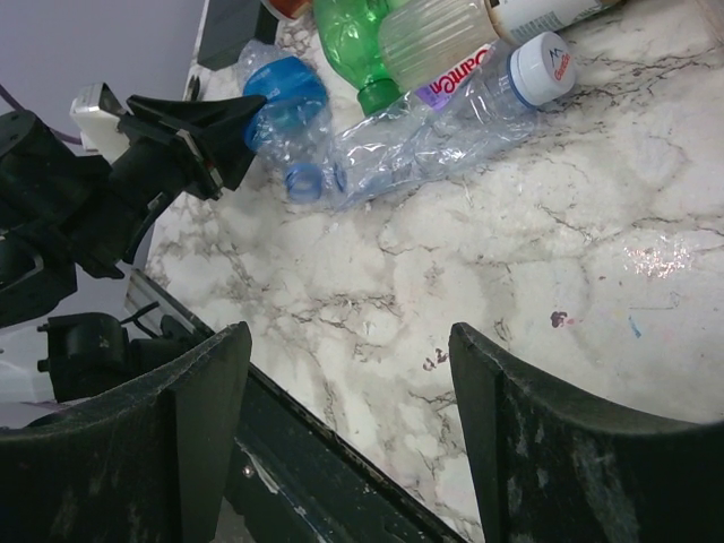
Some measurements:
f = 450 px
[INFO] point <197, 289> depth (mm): 560
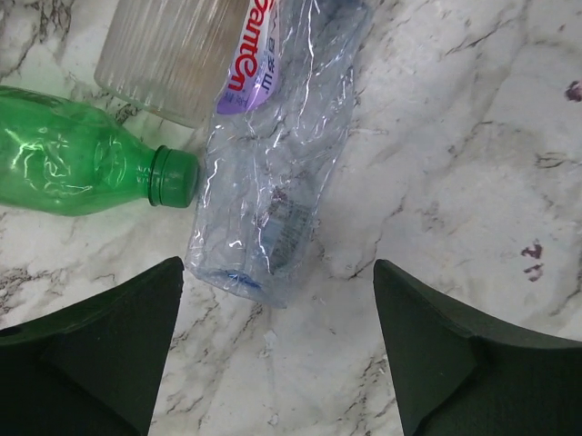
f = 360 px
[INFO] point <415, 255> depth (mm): 192
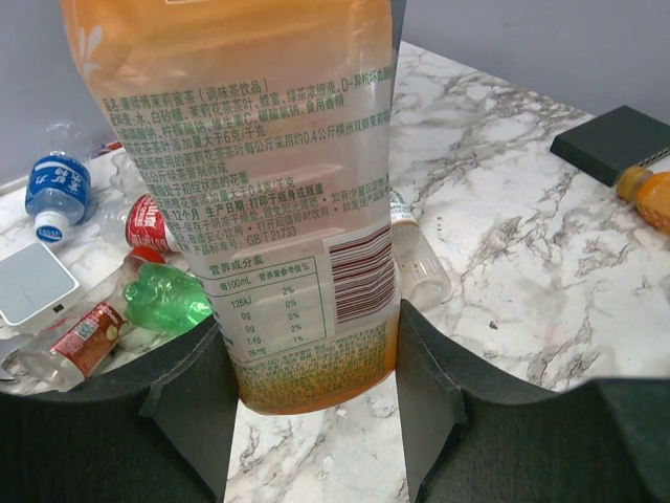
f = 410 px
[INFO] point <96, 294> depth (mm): 388
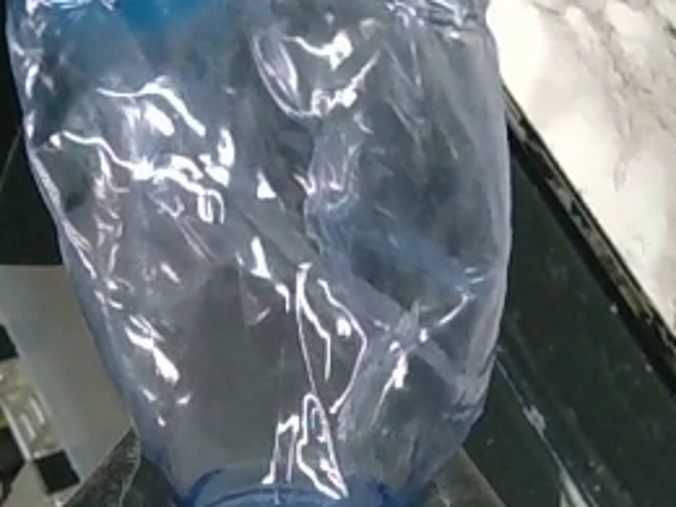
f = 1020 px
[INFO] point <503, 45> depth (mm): 389
